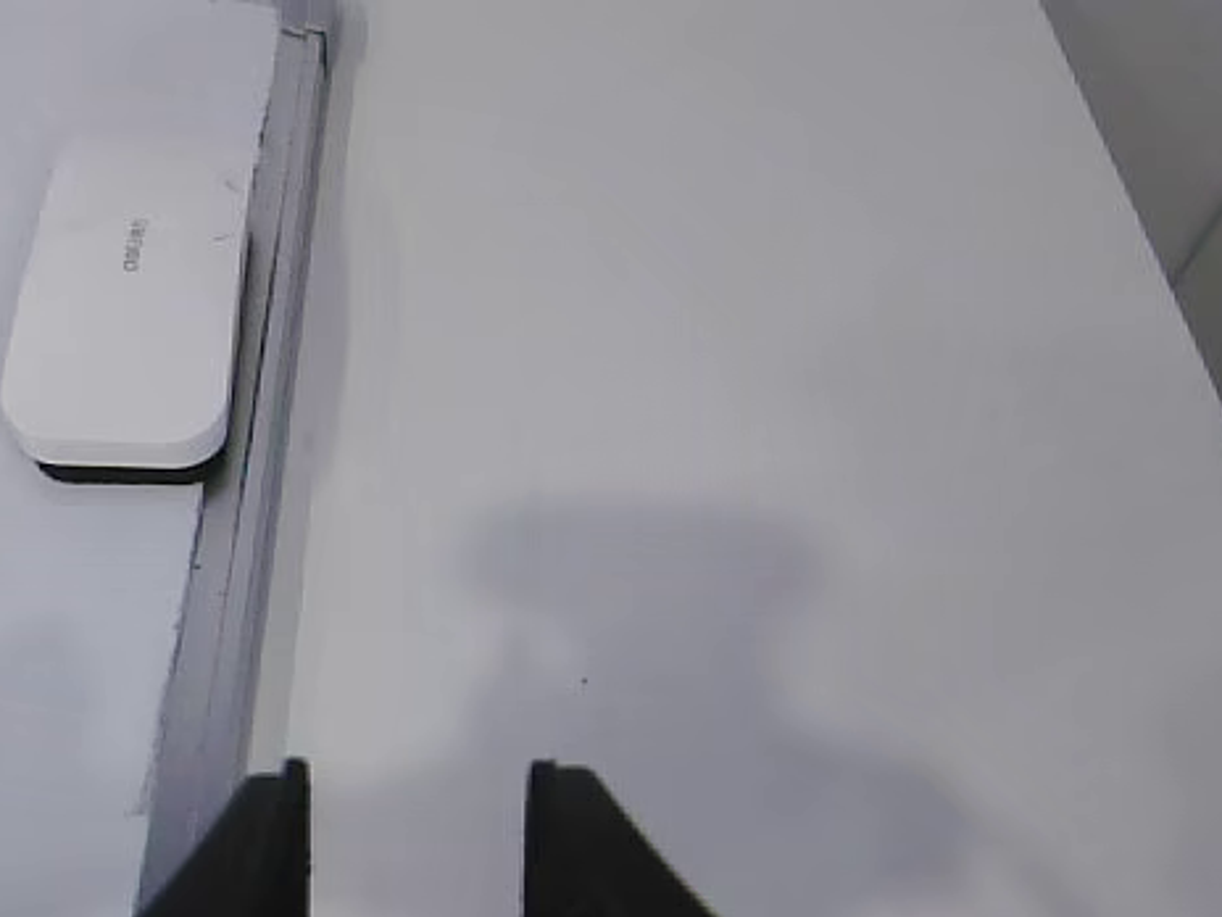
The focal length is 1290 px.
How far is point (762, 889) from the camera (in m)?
0.323
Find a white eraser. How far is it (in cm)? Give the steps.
Position in the image: (122, 343)
Edge pixels: (22, 291), (237, 315)
Span in pixels = sqrt((237 - 22)^2 + (315 - 291)^2) = 216 px
True span ≈ 6.1 cm
Distance = focal length * true span / span in pixels = 1290 * 6.1 / 216 = 36.4 cm
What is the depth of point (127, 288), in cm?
37.1
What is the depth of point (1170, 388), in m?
0.428
